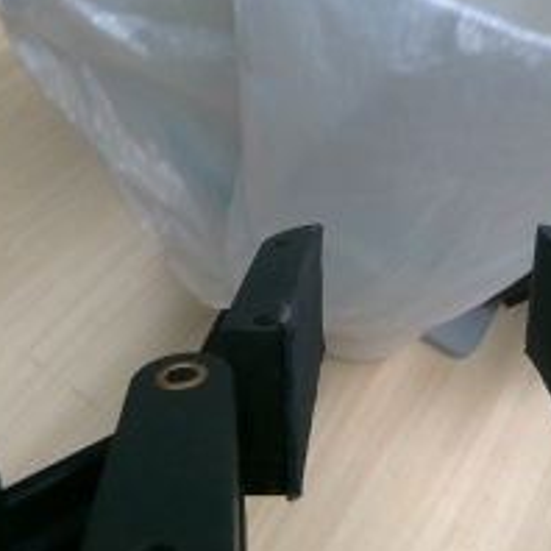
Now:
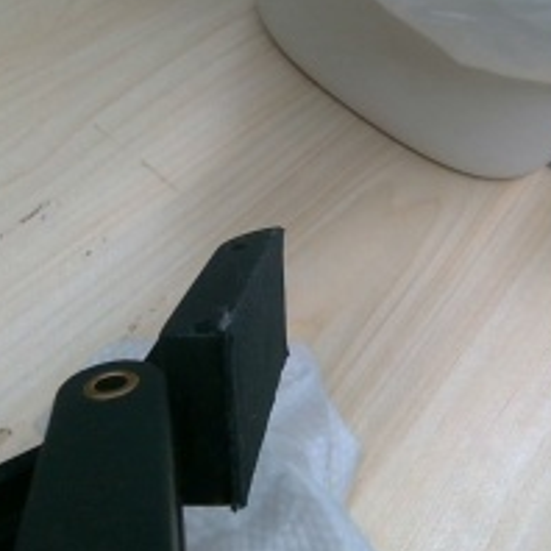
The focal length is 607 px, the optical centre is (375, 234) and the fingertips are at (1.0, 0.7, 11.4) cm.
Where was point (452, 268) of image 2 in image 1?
[331, 449]
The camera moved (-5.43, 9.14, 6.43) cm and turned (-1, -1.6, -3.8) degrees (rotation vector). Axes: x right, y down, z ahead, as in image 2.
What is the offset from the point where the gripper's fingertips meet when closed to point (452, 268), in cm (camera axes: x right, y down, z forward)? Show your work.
In image 1: (331, 449)
Lens distortion: small
Without the rotation = (331, 449) rotated by (1, 1.6, 3.8) degrees = (335, 434)
Shift in y = 434 - 268 = 166 px
Pixels from centre = 434 - 234 = 200 px
Depth = (focal length * move down - pixels from centre * move ahead) / shift = (607 * 9.14 - 200 * 6.43) / 166 = (5547.98 - 1286) / 166 = 4261.98 / 166 = 25.7 cm
Right of the camera = (x - centre x) * depth / focal length = (452 - 375) * 25.7 / 607 = 3.3 cm
Down from the camera = (y - centre y) * depth / focal length = (268 - 234) * 25.7 / 607 = 1.4 cm
Offset = (right, down, depth) - fingertips = (3.3, 1.4, 25.7) - (1.0, 0.7, 11.4) = (2.3, 0.7, 14.3) cm
Between the fingers? no
